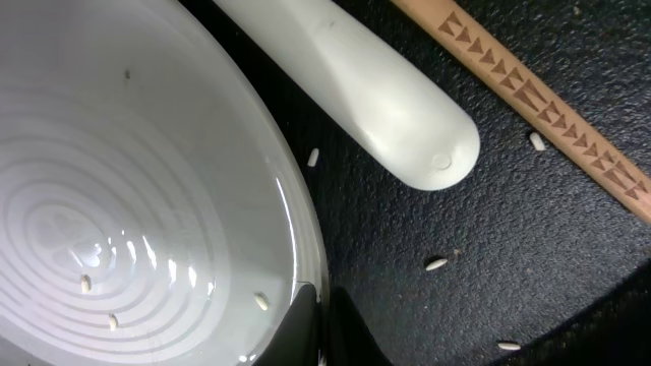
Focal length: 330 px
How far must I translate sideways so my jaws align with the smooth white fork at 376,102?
Right by 1.3 centimetres.
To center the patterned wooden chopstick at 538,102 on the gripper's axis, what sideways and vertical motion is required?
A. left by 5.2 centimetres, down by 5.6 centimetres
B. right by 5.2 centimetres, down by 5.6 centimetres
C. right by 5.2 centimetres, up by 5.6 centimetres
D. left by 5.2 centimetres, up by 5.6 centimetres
C. right by 5.2 centimetres, up by 5.6 centimetres
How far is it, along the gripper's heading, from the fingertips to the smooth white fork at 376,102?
0.8 centimetres.
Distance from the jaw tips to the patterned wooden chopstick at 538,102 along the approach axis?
0.8 centimetres.
